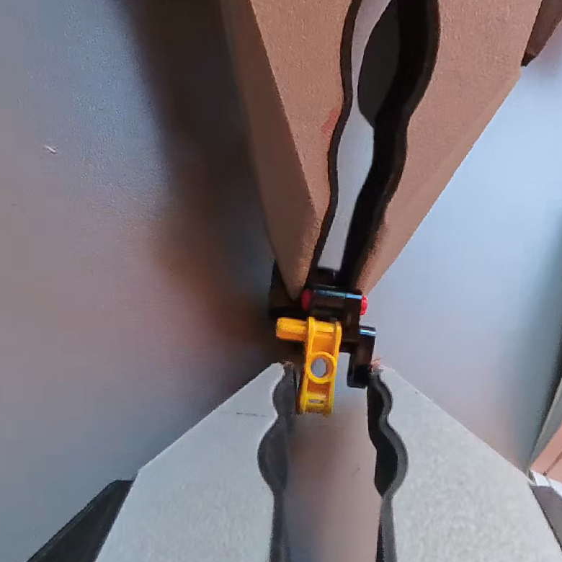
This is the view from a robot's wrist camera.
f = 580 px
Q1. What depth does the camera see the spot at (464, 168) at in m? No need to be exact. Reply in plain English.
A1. It's about 0.20 m away.

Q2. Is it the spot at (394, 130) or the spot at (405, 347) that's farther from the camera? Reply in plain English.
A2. The spot at (405, 347) is deeper.

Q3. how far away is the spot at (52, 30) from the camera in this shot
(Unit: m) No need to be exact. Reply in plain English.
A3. 0.18 m.

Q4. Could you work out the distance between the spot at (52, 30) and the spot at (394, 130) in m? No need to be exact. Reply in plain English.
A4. The distance is about 0.10 m.

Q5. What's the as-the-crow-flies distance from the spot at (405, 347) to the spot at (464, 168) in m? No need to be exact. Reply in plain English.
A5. Roughly 0.07 m.

